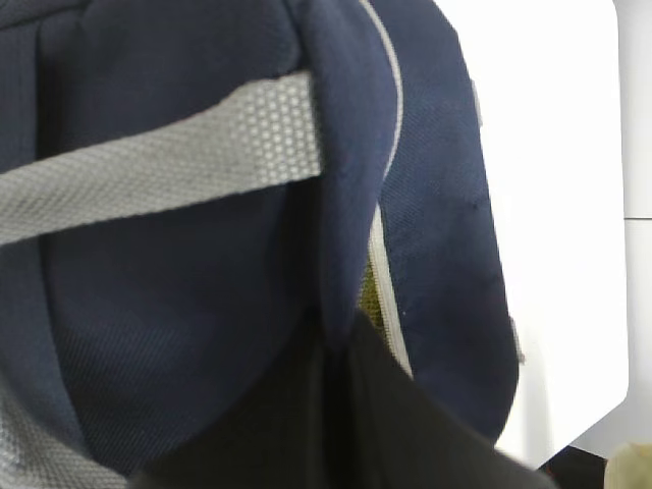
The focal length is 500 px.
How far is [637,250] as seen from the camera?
739mm

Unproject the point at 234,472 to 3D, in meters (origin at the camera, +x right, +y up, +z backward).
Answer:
(-0.010, -0.027, -0.056)

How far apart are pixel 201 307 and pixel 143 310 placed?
0.01 metres

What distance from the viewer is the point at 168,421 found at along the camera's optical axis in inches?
4.88

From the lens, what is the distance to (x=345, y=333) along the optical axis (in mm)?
103

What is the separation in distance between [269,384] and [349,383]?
1.5cm

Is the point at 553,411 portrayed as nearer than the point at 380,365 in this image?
No

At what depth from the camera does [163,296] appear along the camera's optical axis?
4.71 inches

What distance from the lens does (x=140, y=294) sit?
11.9cm

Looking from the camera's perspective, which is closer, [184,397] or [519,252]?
[184,397]

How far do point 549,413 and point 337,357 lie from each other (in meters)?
0.59

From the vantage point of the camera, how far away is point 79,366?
0.390 ft

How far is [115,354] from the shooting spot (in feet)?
0.39

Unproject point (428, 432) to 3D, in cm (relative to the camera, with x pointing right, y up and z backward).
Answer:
(1.4, -2.8, -6.9)

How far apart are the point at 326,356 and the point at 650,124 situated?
81.5 cm

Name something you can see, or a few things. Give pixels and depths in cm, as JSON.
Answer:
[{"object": "lunch bag", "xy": [172, 327], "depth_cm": 12.0}]

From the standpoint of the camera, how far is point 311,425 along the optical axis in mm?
70

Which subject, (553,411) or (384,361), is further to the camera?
(553,411)
